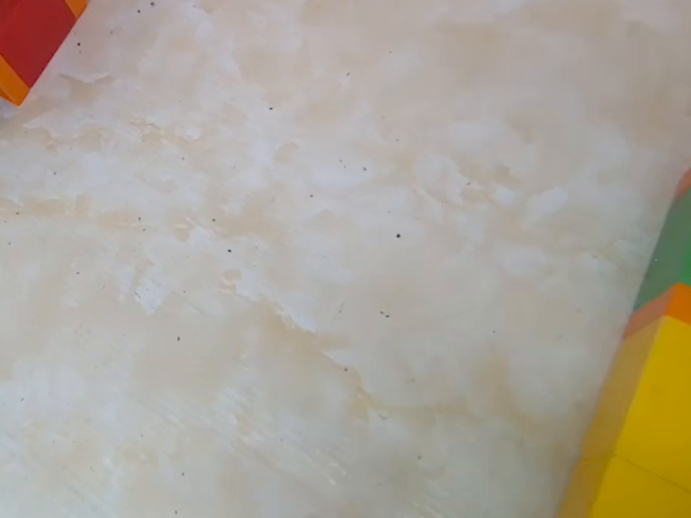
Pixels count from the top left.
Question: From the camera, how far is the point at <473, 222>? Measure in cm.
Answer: 23.3 cm

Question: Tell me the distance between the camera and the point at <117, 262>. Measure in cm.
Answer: 23.0 cm

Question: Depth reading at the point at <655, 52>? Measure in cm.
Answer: 25.4 cm

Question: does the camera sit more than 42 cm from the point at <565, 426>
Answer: nope

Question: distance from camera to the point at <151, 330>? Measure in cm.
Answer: 22.1 cm

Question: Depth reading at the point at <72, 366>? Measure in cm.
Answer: 21.7 cm

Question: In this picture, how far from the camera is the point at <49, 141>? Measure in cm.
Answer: 24.9 cm

